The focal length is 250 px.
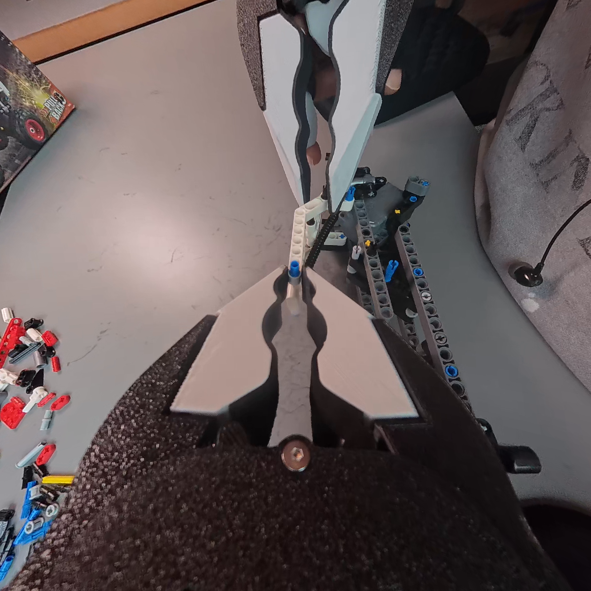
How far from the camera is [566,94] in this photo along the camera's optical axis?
0.495ft

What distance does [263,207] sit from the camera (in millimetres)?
258

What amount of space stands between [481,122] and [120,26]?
0.606 metres

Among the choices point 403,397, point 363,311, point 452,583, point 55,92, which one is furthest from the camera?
point 55,92

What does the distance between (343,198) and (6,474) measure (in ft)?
1.162

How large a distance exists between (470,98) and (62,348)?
1.665 feet

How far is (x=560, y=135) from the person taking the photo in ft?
0.519

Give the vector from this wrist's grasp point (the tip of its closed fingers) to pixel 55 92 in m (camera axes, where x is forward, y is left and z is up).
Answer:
(0.207, 0.348, 0.280)

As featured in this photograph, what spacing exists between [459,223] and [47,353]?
39.7cm

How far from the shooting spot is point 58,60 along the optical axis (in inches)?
17.87

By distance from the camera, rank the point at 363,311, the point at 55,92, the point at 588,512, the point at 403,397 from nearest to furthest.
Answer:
the point at 403,397
the point at 363,311
the point at 588,512
the point at 55,92

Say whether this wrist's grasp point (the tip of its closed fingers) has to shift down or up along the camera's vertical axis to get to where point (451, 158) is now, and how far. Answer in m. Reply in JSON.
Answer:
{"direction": "up", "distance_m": 0.115}

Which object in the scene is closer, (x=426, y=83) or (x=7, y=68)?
(x=426, y=83)

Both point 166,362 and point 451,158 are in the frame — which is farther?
point 451,158

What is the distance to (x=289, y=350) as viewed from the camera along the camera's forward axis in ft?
0.669

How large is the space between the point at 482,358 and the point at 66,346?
36.5 centimetres

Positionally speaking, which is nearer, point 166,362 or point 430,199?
point 166,362

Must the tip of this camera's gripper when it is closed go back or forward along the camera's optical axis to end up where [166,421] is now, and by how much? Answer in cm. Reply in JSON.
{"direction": "back", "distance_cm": 9.1}

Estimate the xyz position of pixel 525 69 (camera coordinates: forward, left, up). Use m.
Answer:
(0.171, -0.159, 0.156)

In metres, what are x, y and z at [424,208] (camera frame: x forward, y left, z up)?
(0.224, -0.116, 0.079)

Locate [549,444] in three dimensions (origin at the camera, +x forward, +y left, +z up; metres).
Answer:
(0.154, -0.158, -0.092)

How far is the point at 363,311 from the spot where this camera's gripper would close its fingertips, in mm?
62

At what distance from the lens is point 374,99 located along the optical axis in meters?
0.129

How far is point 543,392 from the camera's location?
0.535 feet

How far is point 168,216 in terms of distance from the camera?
27.8 centimetres

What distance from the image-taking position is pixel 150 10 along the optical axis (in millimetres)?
422

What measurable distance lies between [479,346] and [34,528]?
357 millimetres
